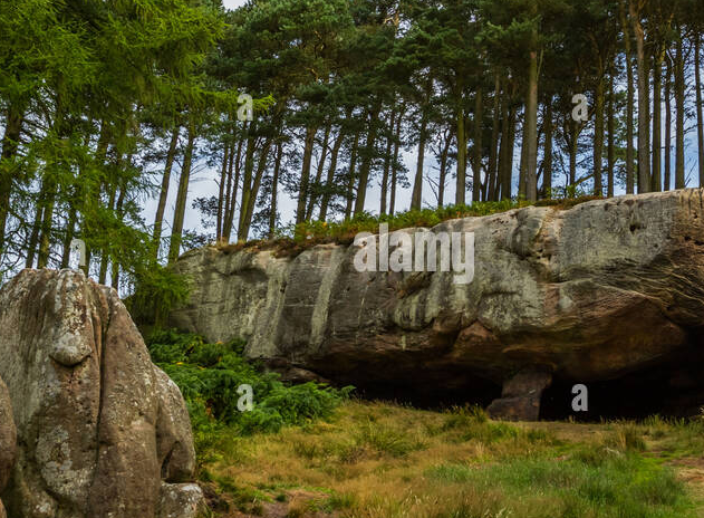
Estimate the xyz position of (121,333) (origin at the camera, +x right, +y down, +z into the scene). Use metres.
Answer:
(-2.90, 0.96, 9.39)

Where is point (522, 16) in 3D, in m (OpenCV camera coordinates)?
(6.96, -9.74, 29.18)

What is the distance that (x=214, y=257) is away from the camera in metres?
28.6

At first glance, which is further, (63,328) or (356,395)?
(356,395)

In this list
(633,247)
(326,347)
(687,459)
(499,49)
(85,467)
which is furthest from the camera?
(499,49)

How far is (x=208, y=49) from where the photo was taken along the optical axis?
21247 mm

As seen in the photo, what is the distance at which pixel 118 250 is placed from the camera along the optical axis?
18.3 meters

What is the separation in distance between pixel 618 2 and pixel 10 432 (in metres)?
27.7

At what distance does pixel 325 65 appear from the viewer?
106 ft

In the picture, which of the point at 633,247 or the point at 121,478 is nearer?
the point at 121,478

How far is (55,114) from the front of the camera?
1824 cm

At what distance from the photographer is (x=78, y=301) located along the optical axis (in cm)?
913

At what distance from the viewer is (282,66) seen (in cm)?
3090

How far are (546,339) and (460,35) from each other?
15824mm

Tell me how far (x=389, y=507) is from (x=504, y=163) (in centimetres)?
2717

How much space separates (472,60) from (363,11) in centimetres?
1130

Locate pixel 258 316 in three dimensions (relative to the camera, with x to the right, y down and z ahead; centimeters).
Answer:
(-335, 215, 2665)

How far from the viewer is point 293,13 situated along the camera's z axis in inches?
1222

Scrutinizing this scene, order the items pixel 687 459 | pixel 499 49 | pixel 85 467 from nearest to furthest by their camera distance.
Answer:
1. pixel 85 467
2. pixel 687 459
3. pixel 499 49

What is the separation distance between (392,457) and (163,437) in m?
7.10

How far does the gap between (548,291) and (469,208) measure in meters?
4.54

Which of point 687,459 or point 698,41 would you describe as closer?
point 687,459

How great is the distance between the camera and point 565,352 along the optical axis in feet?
70.7
